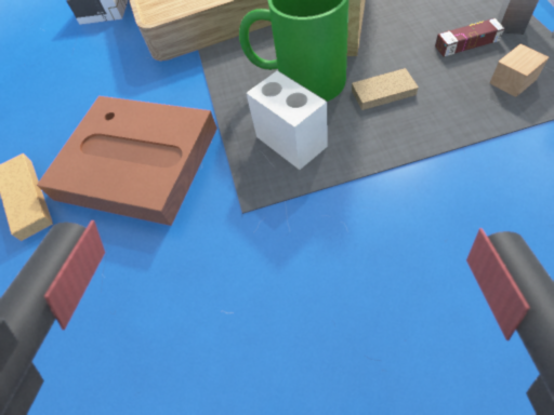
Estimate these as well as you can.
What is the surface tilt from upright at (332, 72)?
0°
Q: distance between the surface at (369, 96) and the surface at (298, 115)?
4.4 inches
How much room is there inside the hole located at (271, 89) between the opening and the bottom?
0.6 inches
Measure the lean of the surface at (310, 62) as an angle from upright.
0°
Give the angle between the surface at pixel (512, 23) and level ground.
90°
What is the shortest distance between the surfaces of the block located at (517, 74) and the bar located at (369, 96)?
3.0 inches
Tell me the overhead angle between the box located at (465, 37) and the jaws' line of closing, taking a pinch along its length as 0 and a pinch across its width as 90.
16°
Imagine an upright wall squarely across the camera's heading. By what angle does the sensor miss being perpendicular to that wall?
32°
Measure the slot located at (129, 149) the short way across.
1.1 inches
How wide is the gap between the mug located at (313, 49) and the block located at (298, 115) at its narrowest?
0.9 inches
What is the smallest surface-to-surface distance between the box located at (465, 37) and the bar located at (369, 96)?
2.1 inches
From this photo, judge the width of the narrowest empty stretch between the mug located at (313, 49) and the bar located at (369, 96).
0.4 inches
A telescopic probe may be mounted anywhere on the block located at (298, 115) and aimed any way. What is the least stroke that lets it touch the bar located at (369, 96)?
2.4 inches
